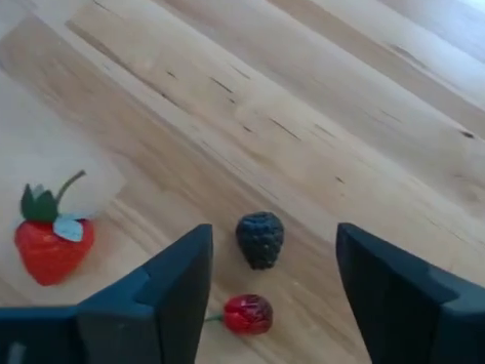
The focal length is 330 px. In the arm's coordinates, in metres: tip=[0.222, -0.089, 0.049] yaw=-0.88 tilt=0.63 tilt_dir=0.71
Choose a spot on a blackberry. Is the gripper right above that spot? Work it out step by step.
Blackberry: pixel (261, 239)
Going straight down, the gripper lands at: (271, 248)
Gap right in the image ~ -0.005 m
Gap up in the image ~ 0.004 m
Image right, in the arm's axes = (cos(yaw), sin(yaw)) = (cos(-0.88), sin(-0.88)) = (0.637, -0.771)
Image up, in the arm's axes = (-sin(yaw), cos(yaw)) = (0.771, 0.637)
Move = gap right * image right + gap up * image up = -0.005 * (0.637, -0.771) + 0.004 * (0.771, 0.637) = (0.000, 0.006) m
Target = tip + move = (0.222, -0.089) + (0.000, 0.006) = (0.222, -0.083) m
Distance to move = sqrt(0.000**2 + 0.006**2) = 0.006 m
Lined up (within 0.02 m)? 0.006 < 0.02, so yes
